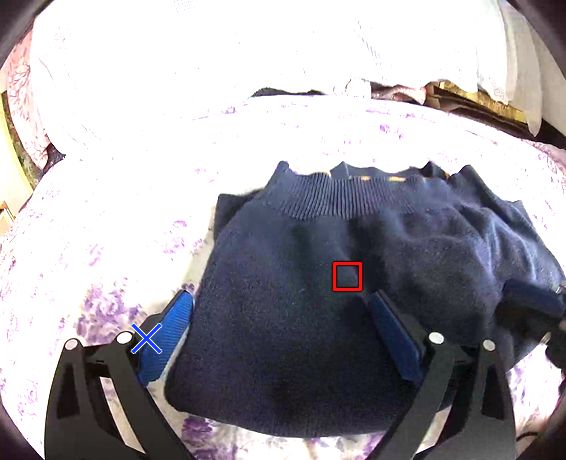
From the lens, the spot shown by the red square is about 12.3 centimeters away.
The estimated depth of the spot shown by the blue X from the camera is 6.6 centimeters.
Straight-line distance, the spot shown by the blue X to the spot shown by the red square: 10.9 centimeters.
